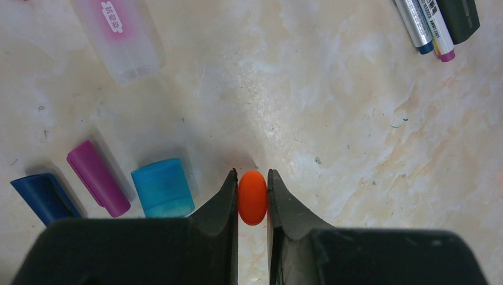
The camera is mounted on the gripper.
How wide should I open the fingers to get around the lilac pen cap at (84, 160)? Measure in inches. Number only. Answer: 0.5
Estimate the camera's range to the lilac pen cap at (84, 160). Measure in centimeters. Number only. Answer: 12.3
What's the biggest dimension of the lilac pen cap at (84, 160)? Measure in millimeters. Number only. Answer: 41
